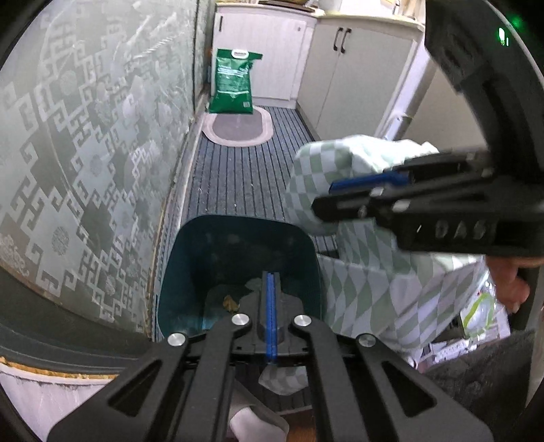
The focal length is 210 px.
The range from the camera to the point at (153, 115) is 361 millimeters.
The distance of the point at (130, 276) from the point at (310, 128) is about 1119 millimeters.
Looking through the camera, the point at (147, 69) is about 267 millimeters away.
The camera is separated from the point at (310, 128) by 1082 millimeters.
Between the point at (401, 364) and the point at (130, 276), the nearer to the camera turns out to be the point at (401, 364).
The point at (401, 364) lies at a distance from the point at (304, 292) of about 312 millimeters.
